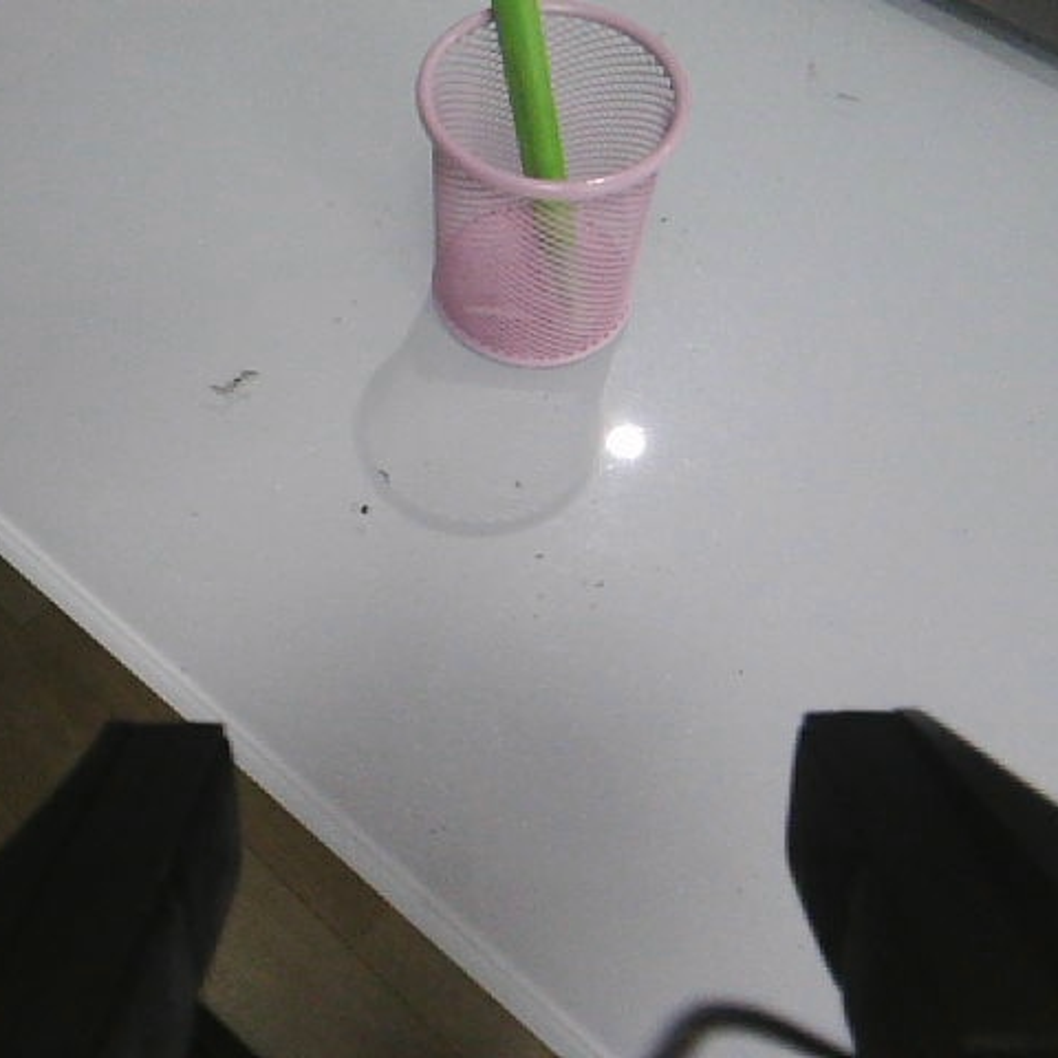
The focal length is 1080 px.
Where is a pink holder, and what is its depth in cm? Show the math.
Position in the image: (534, 254)
Endpoints: (434, 193), (656, 174)
Span in pixels = √((656 - 434)² + (193 - 174)²) = 223 px
Real span ≈ 7.5 cm
Depth = focal length × real span / span in pixels = 1080 × 7.5 / 223 = 36.3 cm
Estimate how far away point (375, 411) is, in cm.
41.2
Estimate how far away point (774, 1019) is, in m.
0.320
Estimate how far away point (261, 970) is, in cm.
106.8
